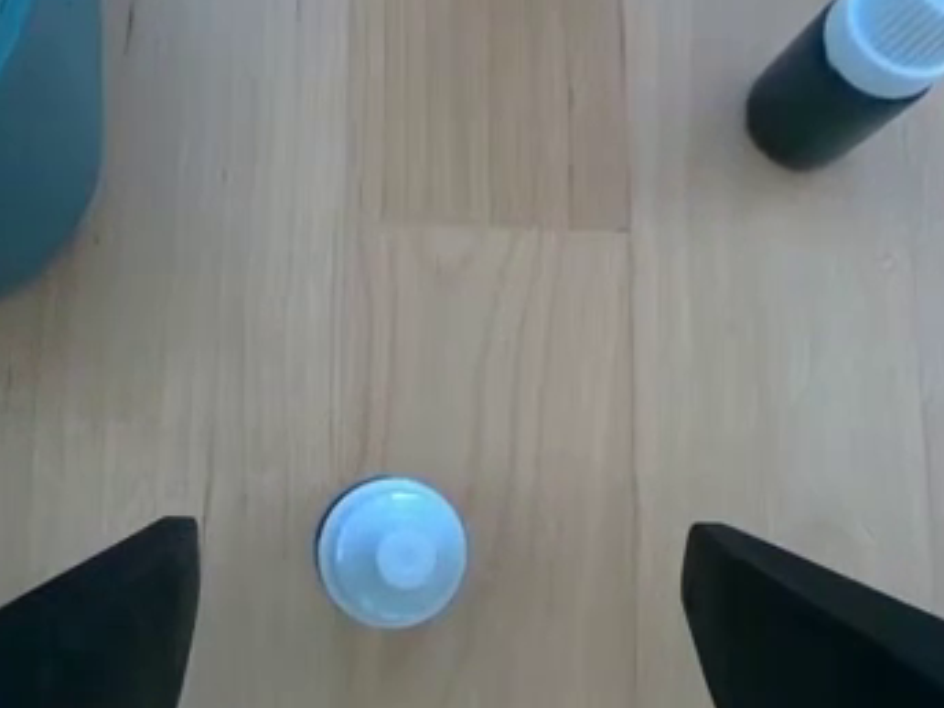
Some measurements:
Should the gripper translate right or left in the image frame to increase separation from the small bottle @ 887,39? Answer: left
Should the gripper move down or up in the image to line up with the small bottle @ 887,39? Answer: up
